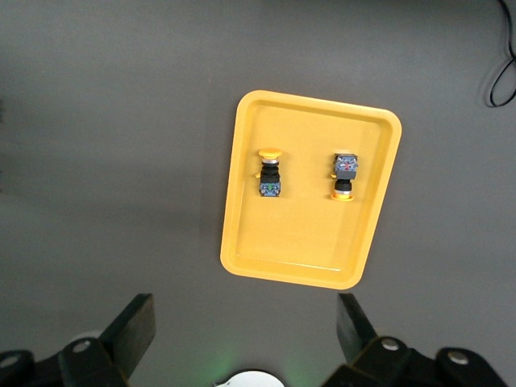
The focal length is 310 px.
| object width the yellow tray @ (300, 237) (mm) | 265 |
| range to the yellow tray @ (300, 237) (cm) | 58.8 |
